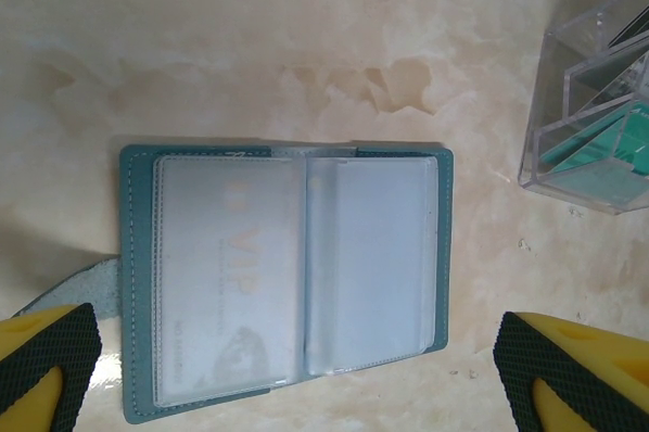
Along the gripper's forward direction, how far do the fingertips have left to the card holder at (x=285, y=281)? A rough figure will do.

7 cm along the approach axis.

The gripper must shift which way to line up with the pale card, left or right?

For the pale card, it's left.

Question for the scene: gripper goes 10 cm ahead in its facing direction — is the pale card still beyond it? Answer yes or no.

no

